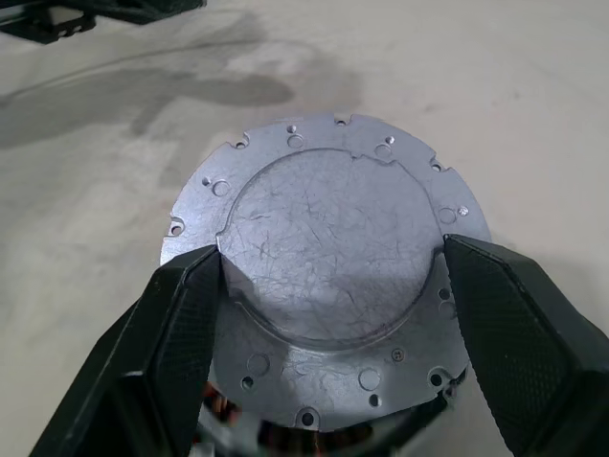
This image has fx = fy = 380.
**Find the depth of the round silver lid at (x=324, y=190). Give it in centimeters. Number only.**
10.5

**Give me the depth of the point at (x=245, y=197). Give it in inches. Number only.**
4.1

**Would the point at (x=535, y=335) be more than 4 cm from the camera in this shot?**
yes

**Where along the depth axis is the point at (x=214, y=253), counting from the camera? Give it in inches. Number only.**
3.7

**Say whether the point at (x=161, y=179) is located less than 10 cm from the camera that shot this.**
no

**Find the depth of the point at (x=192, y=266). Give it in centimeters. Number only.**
8.2

